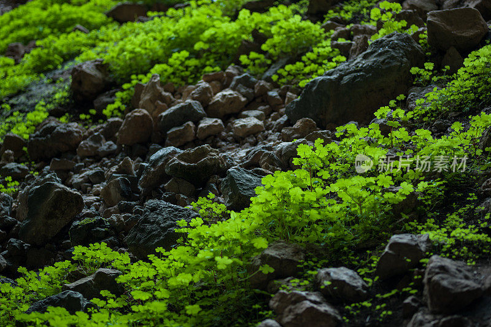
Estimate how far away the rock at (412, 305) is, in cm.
285.7
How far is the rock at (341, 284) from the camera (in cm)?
309.0
